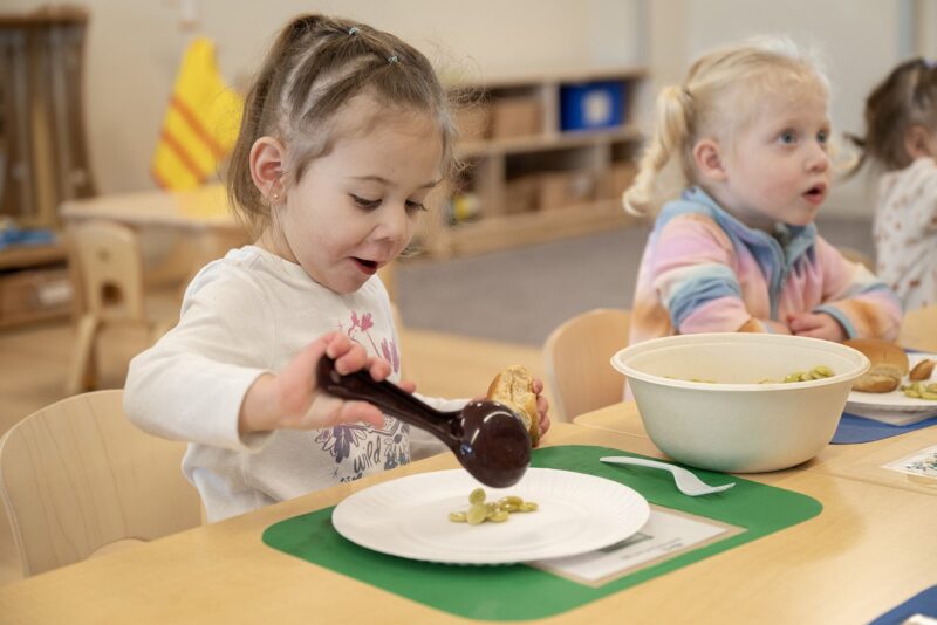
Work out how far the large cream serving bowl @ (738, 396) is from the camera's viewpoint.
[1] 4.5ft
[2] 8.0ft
[1] 4.5ft
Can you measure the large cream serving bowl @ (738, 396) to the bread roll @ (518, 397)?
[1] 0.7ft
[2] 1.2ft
[1] 0.7ft
